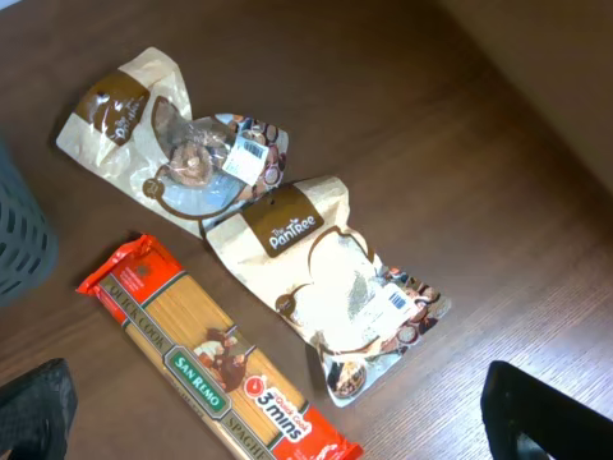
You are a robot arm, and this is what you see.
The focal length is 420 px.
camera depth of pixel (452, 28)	22.4 inches
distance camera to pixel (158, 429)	15.9 inches
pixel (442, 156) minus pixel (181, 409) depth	4.1 inches
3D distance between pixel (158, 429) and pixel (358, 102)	17.0 inches
